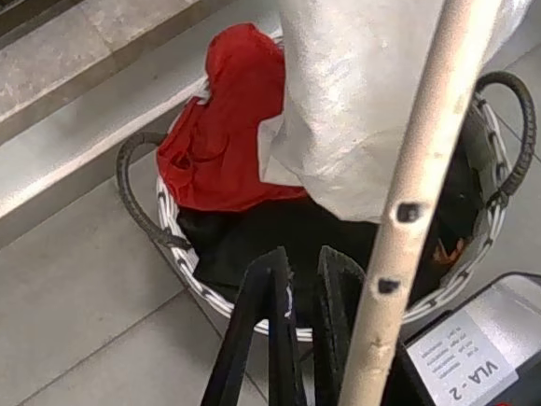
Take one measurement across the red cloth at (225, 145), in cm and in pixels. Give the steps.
Physical size: about 18.1 cm
Edges: (209, 46), (236, 210)
Size in pixels = sqrt((236 - 209)^2 + (210 - 46)^2) = 166 px
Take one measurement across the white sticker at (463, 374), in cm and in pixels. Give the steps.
Physical size: about 9.8 cm
Edges: (429, 331), (485, 402)
Size in pixels = sqrt((485 - 429)^2 + (402 - 331)^2) = 90 px
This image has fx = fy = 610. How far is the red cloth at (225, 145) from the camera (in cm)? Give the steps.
Distance = focal length * physical size / size in pixels = 610 * 18.1 / 166 = 66.5 cm
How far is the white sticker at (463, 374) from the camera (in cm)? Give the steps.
Distance = focal length * physical size / size in pixels = 610 * 9.8 / 90 = 66.4 cm
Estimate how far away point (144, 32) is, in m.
0.78
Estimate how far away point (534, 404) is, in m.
0.67
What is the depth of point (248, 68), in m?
0.64
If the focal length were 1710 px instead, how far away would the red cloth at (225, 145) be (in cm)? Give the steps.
Distance = focal length * physical size / size in pixels = 1710 * 18.1 / 166 = 186.5 cm
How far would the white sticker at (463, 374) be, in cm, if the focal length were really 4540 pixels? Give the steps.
Distance = focal length * physical size / size in pixels = 4540 * 9.8 / 90 = 494.4 cm
